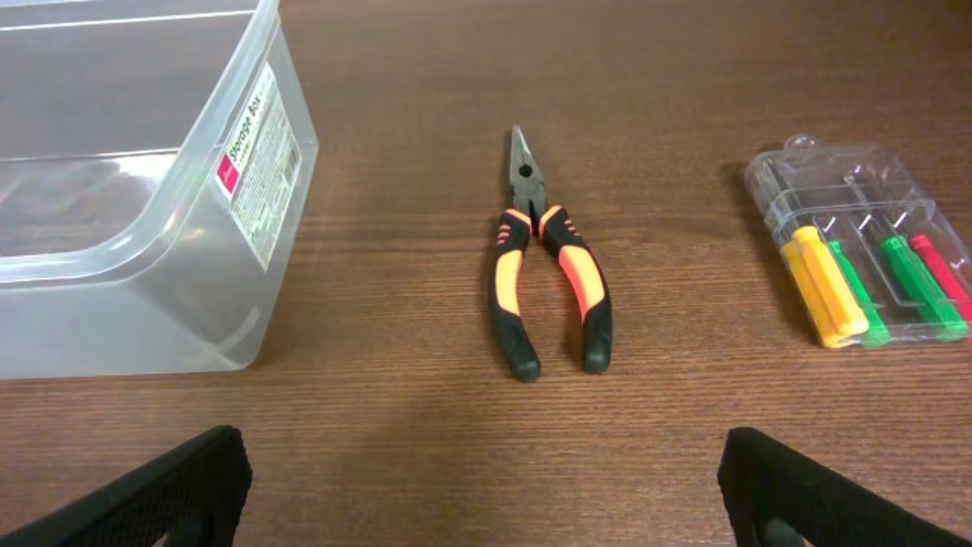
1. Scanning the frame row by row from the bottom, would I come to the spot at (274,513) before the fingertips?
Yes.
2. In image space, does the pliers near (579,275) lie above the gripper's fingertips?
Yes.
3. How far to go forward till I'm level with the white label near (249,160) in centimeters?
Roughly 14.2 centimetres.
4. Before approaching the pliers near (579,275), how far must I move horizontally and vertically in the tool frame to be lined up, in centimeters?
Move 4.4 centimetres to the right and 2.4 centimetres down.
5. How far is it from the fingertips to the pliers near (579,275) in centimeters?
Something like 14.3 centimetres.
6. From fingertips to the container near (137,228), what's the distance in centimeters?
Approximately 13.7 centimetres.
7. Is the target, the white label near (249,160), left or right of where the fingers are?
Going by the photo, left.
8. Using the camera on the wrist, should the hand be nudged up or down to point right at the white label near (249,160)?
Nudge it up.
